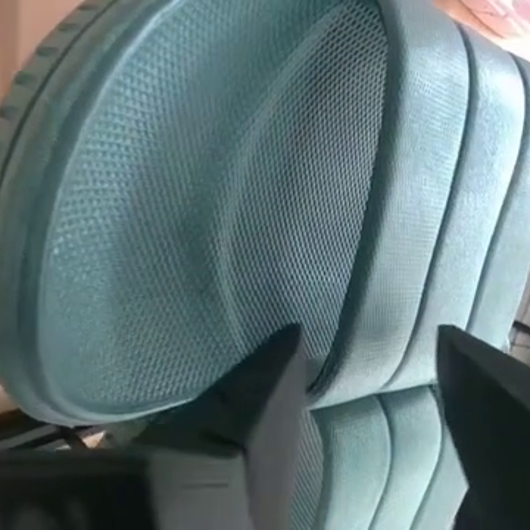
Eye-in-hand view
(1) how far left or right do the fingers have to go to be in line with the dark teal-green foam slide at pixel (x=206, y=205)
(in metres)
Solution: left: 0.038 m
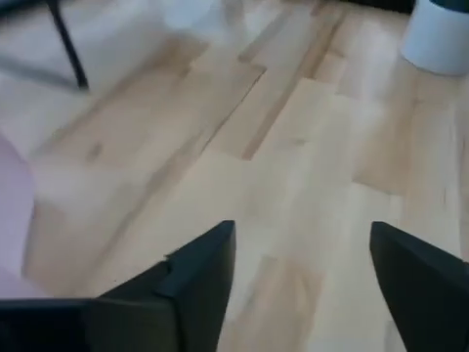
(2) how far left or right do the fingers have to go to be in line with the white pot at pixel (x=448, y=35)
(in metres)
Solution: right: 0.200 m
